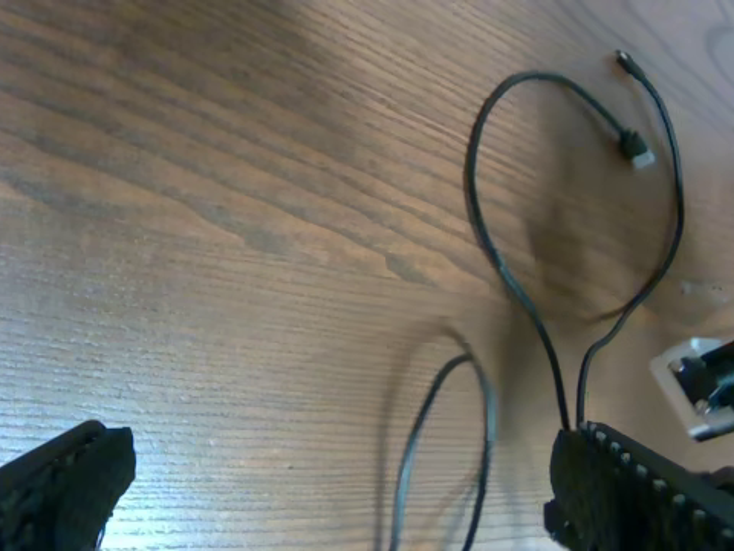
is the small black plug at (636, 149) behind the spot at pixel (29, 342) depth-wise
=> yep
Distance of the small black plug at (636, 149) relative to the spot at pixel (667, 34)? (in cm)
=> ~11.0 cm
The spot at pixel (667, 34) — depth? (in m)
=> ~0.411 m
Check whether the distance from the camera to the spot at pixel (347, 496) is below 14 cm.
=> nope
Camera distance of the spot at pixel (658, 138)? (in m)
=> ~0.411 m
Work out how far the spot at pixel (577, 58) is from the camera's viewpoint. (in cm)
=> ~35.2 cm
